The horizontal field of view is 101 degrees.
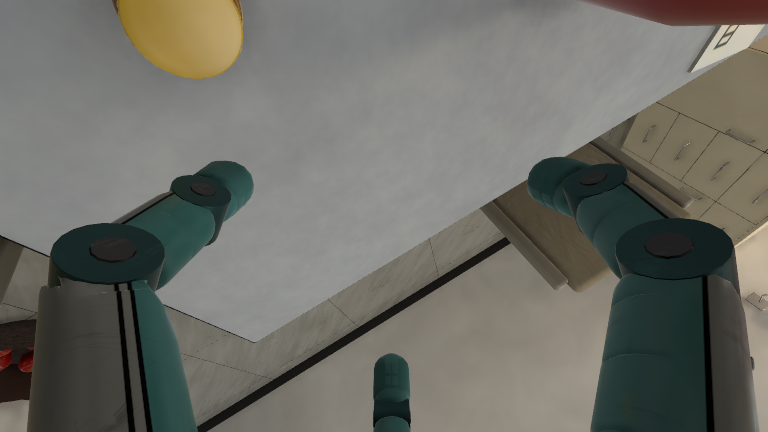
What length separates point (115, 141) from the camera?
27.7 centimetres

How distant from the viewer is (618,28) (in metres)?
0.477

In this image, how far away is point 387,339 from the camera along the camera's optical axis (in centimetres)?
254.7

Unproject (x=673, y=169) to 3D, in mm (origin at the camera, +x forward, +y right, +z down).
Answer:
(2207, 2020, -324)

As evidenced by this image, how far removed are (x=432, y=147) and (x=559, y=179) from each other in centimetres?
37.2

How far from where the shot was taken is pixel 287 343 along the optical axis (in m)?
2.277

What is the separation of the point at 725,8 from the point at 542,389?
2.431 meters

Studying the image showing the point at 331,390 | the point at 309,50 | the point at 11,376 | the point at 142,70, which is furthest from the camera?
the point at 331,390

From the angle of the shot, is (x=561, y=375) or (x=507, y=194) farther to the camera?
(x=561, y=375)

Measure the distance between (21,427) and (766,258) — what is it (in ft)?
14.211

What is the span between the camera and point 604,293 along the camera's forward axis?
2348 mm

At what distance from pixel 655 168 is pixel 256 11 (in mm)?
2949

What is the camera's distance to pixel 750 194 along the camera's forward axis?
1.873m

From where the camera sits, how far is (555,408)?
2.042 metres

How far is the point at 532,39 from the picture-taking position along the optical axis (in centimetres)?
41.5

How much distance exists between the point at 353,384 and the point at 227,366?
0.913 meters

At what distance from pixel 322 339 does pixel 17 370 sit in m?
1.608

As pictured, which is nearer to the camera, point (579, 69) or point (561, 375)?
point (579, 69)

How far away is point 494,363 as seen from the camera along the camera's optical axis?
2.268 metres

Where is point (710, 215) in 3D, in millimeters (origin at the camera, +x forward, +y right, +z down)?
(2145, 2214, -3)

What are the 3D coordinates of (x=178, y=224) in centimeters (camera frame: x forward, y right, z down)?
(8.2, -5.3, 0.2)

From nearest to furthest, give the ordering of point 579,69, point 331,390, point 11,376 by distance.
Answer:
point 579,69 → point 11,376 → point 331,390
